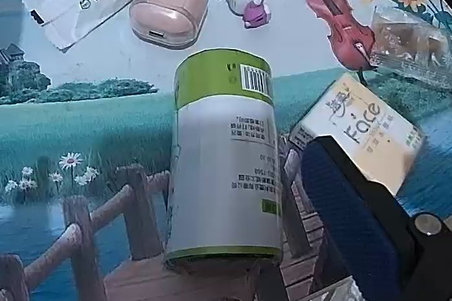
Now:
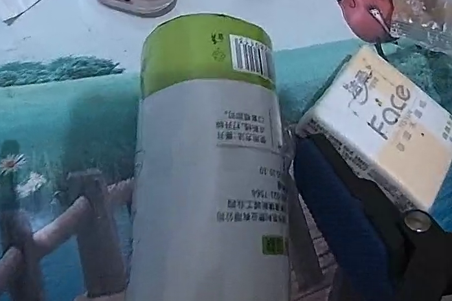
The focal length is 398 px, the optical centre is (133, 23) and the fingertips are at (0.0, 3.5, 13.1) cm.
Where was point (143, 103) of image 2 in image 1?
[177, 114]
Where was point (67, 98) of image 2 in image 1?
[114, 111]
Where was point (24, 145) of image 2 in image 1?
[81, 147]
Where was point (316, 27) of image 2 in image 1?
[308, 57]
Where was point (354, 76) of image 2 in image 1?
[335, 96]
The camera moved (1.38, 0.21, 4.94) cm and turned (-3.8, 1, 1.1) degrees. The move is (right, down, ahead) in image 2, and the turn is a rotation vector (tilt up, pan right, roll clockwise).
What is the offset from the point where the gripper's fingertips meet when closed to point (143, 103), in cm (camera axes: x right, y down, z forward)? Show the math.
In image 1: (177, 114)
Lens distortion: small
With the camera's turn undone = (177, 114) rotated by (3.8, -1, -1.1) degrees = (171, 86)
Disparity in x = 171 - 143 = 28 px
Pixels from centre = 171 - 133 = 38 px
Depth = (focal length · move right - pixels from centre · move ahead) / disparity = (398 · 1.38 - 38 · 4.94) / 28 = (549.24 - 187.72) / 28 = 361.52 / 28 = 12.9 cm
Right of the camera = (x - centre x) · depth / focal length = (143 - 133) · 12.9 / 398 = 0.3 cm
Down from the camera = (y - centre y) · depth / focal length = (103 - 23) · 12.9 / 398 = 2.6 cm
From the fingertips = (right, down, depth) - fingertips = (0.3, 2.6, 12.9) - (0.0, 3.5, 13.1) = (0.3, -0.9, -0.2) cm
If I closed now, would that point be between the fingertips? yes
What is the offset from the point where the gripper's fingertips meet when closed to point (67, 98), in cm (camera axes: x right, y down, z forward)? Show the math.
In image 1: (114, 111)
Lens distortion: small
With the camera's turn undone = (114, 111) rotated by (3.8, -1, -1.1) degrees = (109, 84)
Disparity in x = 109 - 67 = 42 px
Pixels from centre = 109 - 133 = -24 px
Depth = (focal length · move right - pixels from centre · move ahead) / disparity = (398 · 1.38 - (-24) · 4.94) / 42 = (549.24 - (-118.56)) / 42 = 667.8 / 42 = 15.9 cm
Right of the camera = (x - centre x) · depth / focal length = (67 - 133) · 15.9 / 398 = -2.6 cm
Down from the camera = (y - centre y) · depth / focal length = (98 - 23) · 15.9 / 398 = 3.0 cm
From the fingertips = (right, down, depth) - fingertips = (-2.6, 3.0, 15.9) - (0.0, 3.5, 13.1) = (-2.6, -0.5, 2.8) cm
If I closed now, would that point be between the fingertips? no
